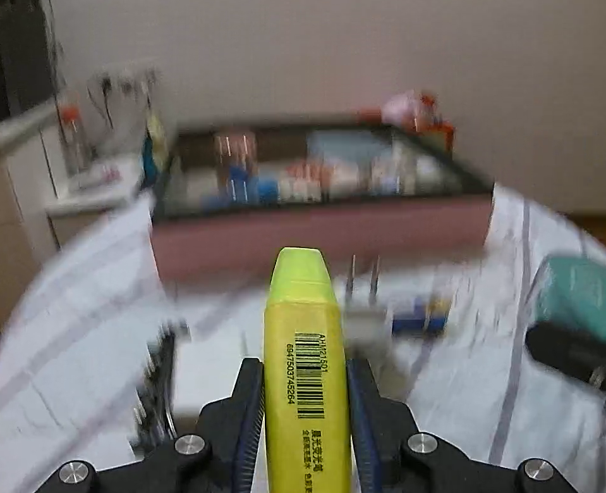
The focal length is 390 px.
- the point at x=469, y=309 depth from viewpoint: 9.9 in
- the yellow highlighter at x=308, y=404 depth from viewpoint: 3.9 in
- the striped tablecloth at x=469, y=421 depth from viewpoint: 6.8 in
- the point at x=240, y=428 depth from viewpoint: 3.2 in
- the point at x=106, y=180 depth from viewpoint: 44.2 in
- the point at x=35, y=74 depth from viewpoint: 37.4 in
